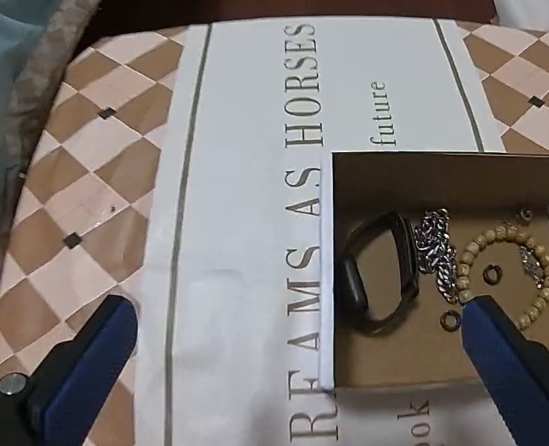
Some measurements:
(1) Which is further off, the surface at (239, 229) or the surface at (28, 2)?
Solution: the surface at (28, 2)
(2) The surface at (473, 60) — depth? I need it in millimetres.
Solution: 318 mm
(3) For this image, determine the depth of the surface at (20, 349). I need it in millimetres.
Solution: 241 mm
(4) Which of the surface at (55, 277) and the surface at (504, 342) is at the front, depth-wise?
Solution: the surface at (504, 342)
